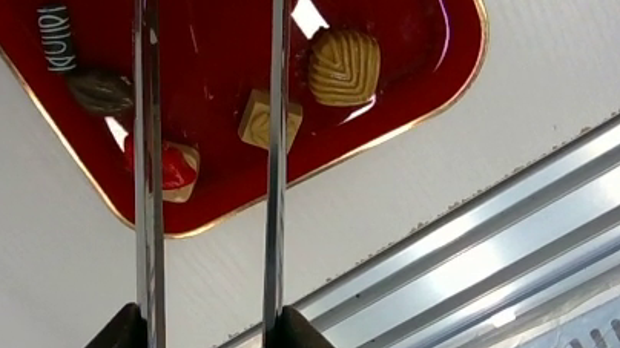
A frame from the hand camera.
Q: In gripper-forward terms, how far away is the chocolate @ (344, 65) from the tips, in inches?
A: Approximately 4.8 inches.
Q: If the gripper were to line up with the chocolate @ (344, 65), would it shift left or right?
A: Right.
